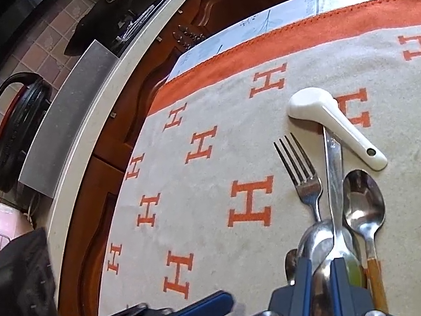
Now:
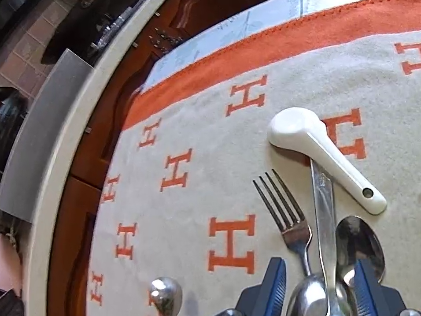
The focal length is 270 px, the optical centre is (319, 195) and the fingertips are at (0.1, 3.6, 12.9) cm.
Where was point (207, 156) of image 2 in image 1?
[231, 131]
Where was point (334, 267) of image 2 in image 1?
[341, 213]
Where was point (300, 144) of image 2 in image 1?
[315, 115]
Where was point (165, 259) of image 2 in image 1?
[186, 221]
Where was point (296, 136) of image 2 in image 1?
[311, 108]
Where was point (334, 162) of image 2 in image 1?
[343, 128]
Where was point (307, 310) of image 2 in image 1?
[314, 248]
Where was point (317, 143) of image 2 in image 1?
[330, 114]
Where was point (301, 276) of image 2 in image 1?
[312, 223]
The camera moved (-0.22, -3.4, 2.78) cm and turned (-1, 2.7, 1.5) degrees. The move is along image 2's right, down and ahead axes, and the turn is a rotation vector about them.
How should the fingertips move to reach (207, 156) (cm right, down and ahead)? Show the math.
In image 1: (231, 131)
Lens distortion: small
With the camera's turn undone = (231, 131) rotated by (1, -2.7, -1.5) degrees = (215, 127)
Shift in y = 127 − 156 = -29 px
Pixels from centre = 127 − 195 = -68 px
Depth = (focal length × move down − pixels from centre × move ahead) / shift = (270 × (-3.4) − (-68) × 2.78) / (-29) = (-918 − (-189.04)) / (-29) = -728.96 / (-29) = 25.1 cm
Right of the camera ≈ -11.2 cm
Down from the camera ≈ -3.9 cm
Offset = (right, down, depth) − fingertips = (-11.2, -3.9, 25.1) − (0.1, 3.6, 12.9) = (-11.3, -7.5, 12.2) cm
Between the fingers? no
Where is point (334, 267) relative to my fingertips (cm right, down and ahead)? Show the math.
In image 1: (341, 213)
Lens distortion: small
With the camera's turn undone = (341, 213) rotated by (1, -2.7, -1.5) degrees = (329, 208)
Shift in y = 208 − 267 = -59 px
Pixels from centre = 208 − 195 = 13 px
Depth = (focal length × move down − pixels from centre × move ahead) / shift = (270 × (-3.4) − 13 × 2.78) / (-59) = (-918 − 36.14) / (-59) = -954.14 / (-59) = 16.2 cm
Right of the camera = (x − centre x) × depth / focal length = (334 − 319) × 16.2 / 270 = 0.9 cm
Down from the camera = (y − centre y) × depth / focal length = (267 − 195) × 16.2 / 270 = 4.3 cm
Offset = (right, down, depth) − fingertips = (0.9, 4.3, 16.2) − (0.1, 3.6, 12.9) = (0.8, 0.7, 3.3) cm
Between the fingers? no
